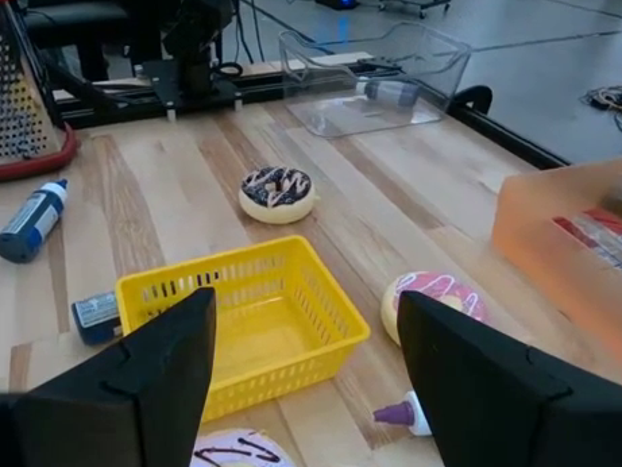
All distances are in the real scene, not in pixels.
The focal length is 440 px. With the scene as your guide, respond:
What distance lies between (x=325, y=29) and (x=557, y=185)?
14.882 feet

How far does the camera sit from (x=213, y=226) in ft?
1.514

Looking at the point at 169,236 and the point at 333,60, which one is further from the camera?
the point at 333,60

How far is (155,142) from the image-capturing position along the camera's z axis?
23.57 inches

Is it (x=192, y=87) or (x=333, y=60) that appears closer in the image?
(x=192, y=87)

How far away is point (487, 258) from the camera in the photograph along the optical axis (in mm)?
457

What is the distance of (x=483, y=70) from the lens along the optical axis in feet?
12.302

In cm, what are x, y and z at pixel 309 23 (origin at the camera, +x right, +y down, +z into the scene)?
(-2.4, -221.9, 463.8)

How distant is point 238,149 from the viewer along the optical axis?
596 millimetres

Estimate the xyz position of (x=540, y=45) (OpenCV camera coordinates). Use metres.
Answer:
(2.170, -1.795, 4.384)

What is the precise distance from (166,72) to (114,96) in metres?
0.123

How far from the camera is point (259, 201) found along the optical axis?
1.505ft

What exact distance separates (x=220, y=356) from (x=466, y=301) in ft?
0.656

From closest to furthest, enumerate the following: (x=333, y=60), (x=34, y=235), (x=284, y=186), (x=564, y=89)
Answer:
(x=34, y=235), (x=284, y=186), (x=333, y=60), (x=564, y=89)

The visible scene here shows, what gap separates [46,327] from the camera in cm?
34.0

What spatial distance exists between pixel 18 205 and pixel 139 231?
15.5 cm

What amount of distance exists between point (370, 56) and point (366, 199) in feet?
1.604

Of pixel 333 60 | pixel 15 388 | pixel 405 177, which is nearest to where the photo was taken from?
pixel 15 388

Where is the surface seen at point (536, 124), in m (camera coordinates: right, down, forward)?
(1.447, -0.704, 2.979)

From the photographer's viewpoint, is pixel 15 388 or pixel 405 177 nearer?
pixel 15 388

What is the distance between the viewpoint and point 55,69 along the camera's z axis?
548 millimetres

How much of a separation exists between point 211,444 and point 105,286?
0.195 metres

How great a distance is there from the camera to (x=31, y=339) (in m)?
0.330
